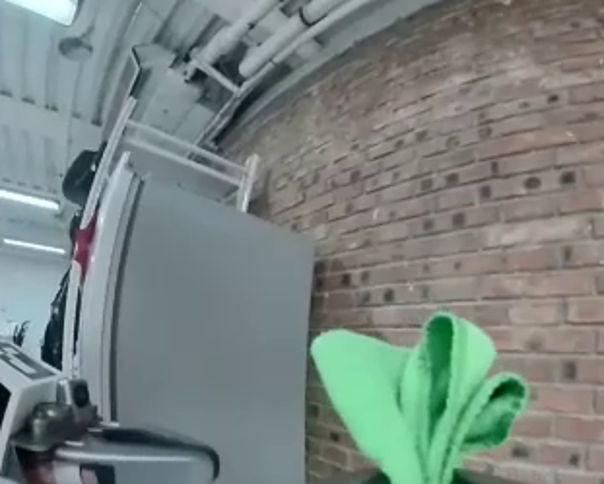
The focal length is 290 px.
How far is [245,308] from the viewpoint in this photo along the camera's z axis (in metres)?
0.763

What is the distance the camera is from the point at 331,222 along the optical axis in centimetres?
103.4

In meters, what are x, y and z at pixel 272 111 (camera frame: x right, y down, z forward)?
(-0.197, -0.758, 1.819)

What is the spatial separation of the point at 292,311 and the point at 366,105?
0.807 metres

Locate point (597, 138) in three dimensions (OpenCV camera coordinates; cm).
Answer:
(60.6, -28.6, 44.1)

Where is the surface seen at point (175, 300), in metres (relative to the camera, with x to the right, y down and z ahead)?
(-0.278, 0.114, 0.663)

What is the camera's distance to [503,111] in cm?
65.3

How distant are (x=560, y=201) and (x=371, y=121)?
72.9cm

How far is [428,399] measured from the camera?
0.082 meters

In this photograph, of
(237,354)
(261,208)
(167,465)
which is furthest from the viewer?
(261,208)

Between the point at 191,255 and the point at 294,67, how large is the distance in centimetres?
150.1

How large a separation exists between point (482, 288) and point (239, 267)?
58.5 centimetres

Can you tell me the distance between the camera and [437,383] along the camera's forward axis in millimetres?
83

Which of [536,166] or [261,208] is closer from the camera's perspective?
[536,166]

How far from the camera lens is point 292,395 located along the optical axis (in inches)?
30.75

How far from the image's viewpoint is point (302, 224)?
1.169m

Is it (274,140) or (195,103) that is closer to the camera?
(274,140)

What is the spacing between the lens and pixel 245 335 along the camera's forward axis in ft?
2.445

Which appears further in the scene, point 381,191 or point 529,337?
point 381,191

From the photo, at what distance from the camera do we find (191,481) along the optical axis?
0.156 metres

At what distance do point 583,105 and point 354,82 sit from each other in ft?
3.058

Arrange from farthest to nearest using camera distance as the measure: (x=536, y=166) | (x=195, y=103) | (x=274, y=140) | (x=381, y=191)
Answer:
(x=195, y=103)
(x=274, y=140)
(x=381, y=191)
(x=536, y=166)

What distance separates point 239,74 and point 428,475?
209.6 centimetres
